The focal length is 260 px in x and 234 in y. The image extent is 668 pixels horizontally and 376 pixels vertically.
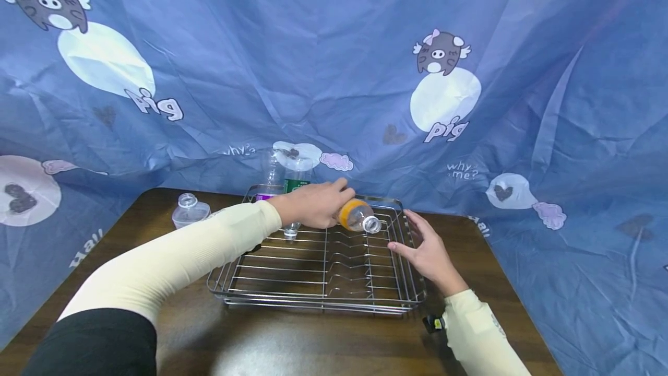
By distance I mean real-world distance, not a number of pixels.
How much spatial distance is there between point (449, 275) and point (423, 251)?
0.196 ft

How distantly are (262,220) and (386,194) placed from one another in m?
0.485

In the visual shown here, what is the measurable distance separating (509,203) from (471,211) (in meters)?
0.170

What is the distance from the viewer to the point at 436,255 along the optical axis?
0.460 m

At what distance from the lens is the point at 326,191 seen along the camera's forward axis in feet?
1.511

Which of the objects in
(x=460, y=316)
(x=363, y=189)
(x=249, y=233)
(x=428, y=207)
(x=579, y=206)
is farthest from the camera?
(x=428, y=207)

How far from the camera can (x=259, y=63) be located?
415 mm

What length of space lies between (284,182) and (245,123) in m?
0.175

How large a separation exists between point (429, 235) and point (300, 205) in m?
0.243

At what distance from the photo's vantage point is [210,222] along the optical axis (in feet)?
1.122

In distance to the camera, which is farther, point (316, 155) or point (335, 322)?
point (316, 155)

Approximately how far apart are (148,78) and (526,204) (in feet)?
2.704

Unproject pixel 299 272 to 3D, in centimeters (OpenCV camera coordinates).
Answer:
(-8.3, 20.9, 58.7)

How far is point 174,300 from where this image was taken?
20.49 inches

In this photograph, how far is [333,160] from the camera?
675 mm

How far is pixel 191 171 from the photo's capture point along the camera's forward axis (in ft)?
2.314

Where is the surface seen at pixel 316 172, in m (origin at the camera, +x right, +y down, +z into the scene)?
(-0.054, -0.049, 0.699)

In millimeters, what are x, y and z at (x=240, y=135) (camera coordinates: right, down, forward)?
(-217, -133, 595)

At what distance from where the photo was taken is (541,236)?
1.970 ft

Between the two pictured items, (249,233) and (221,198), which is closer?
(249,233)

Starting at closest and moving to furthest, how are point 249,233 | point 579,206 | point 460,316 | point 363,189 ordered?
1. point 249,233
2. point 460,316
3. point 579,206
4. point 363,189

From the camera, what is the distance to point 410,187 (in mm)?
763

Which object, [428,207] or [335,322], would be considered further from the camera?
[428,207]
